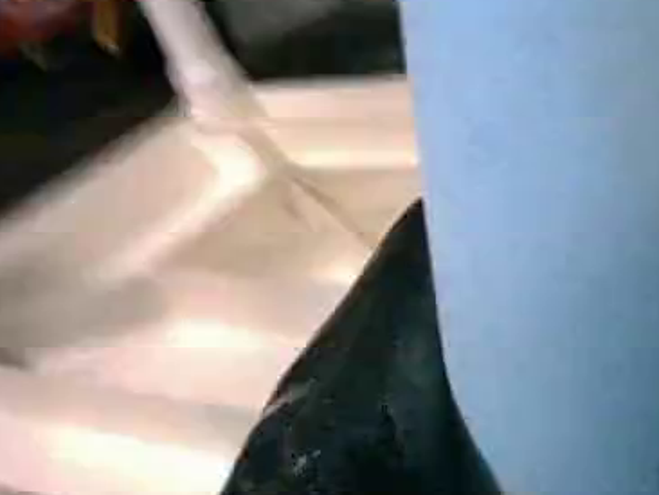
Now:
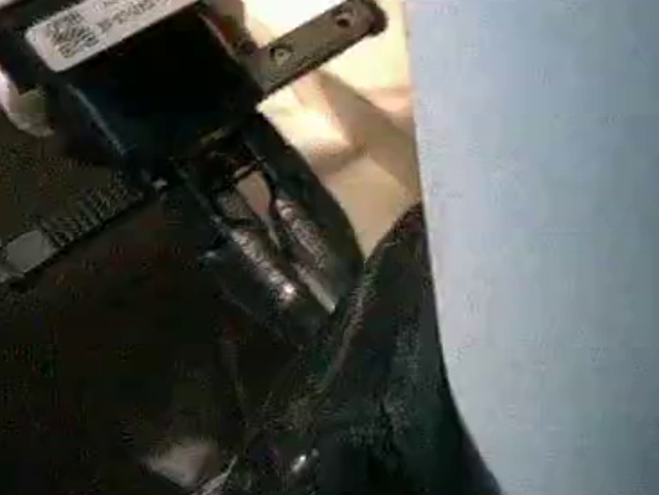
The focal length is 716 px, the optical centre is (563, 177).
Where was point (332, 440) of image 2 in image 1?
on the gripper
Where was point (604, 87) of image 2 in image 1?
out of view
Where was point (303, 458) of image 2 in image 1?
on the gripper
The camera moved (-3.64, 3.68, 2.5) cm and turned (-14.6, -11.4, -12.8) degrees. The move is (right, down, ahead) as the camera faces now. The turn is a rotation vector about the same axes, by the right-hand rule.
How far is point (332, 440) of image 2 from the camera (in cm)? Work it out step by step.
In image 1: it moves with the camera, so can't triangulate
Depth ≈ 5.6 cm
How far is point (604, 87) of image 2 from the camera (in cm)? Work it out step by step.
In image 1: out of view, so can't triangulate
Depth ≈ 4.8 cm
